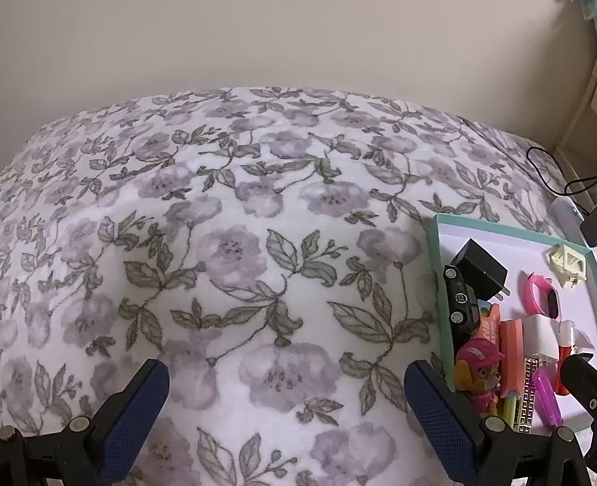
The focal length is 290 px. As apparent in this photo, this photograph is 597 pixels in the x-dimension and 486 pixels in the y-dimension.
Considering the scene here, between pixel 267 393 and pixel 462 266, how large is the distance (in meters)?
0.199

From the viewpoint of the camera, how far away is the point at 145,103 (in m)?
0.497

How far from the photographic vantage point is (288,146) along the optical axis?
36.3cm

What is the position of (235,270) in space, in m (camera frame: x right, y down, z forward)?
(-0.059, 0.025, 0.268)

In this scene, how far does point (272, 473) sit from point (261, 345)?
0.344 ft

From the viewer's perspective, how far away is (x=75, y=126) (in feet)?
1.583

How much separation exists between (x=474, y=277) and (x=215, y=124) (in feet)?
1.326

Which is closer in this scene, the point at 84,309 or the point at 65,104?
the point at 84,309

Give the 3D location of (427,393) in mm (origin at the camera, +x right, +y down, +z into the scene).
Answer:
(48, 53, 89)

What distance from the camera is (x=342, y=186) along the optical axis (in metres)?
0.335

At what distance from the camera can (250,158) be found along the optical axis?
0.362m

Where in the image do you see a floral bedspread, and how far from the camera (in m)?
(238, 261), 0.274 m

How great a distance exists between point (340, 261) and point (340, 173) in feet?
0.407

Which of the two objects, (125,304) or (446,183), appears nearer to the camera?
(125,304)

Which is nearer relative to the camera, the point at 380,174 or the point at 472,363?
the point at 472,363

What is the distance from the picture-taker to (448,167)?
0.368m

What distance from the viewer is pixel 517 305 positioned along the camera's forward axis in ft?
0.804

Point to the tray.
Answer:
[437, 286]

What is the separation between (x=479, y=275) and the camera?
22.8 cm
